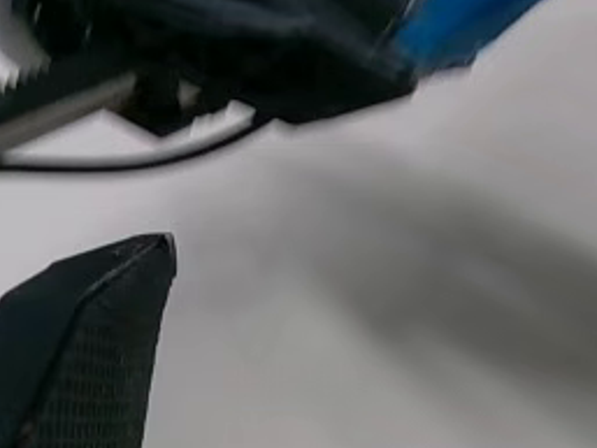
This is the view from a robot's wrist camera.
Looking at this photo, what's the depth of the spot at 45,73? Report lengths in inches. About 7.3 inches.
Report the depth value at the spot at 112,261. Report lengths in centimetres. 9.1 centimetres or so.
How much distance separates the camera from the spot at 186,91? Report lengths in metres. Roughly 0.194 metres.
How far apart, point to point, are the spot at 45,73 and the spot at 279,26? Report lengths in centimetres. They're about 5.9 centimetres apart.
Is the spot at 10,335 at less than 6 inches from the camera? yes
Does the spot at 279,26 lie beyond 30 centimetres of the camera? no
